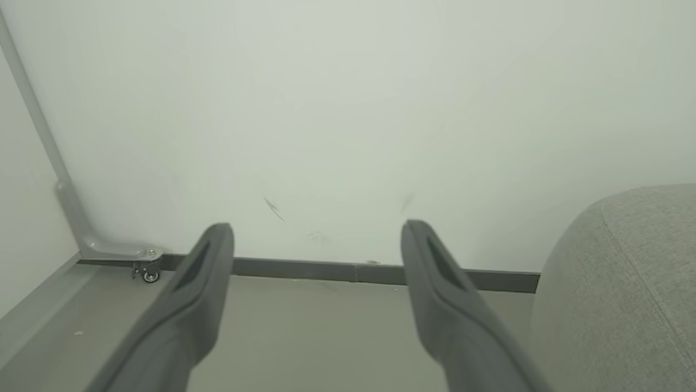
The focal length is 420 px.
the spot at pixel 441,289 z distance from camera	9 cm
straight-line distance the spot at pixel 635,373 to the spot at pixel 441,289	33 cm
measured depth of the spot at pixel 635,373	34 cm
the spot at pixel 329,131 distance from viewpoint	78 cm
